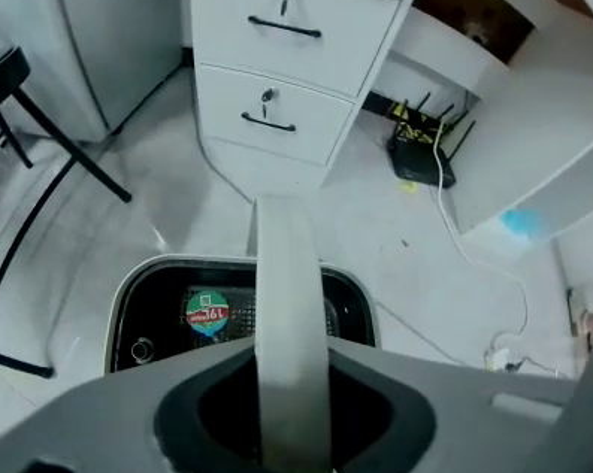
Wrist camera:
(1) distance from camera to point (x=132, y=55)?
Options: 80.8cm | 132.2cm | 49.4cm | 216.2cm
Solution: 49.4cm
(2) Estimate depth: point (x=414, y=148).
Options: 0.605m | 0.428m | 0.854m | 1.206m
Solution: 0.854m
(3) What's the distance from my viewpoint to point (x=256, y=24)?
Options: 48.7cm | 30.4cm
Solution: 30.4cm
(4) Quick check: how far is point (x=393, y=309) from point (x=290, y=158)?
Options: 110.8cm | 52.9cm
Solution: 52.9cm
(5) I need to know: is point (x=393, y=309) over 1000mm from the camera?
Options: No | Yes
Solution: No
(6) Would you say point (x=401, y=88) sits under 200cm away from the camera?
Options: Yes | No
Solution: Yes
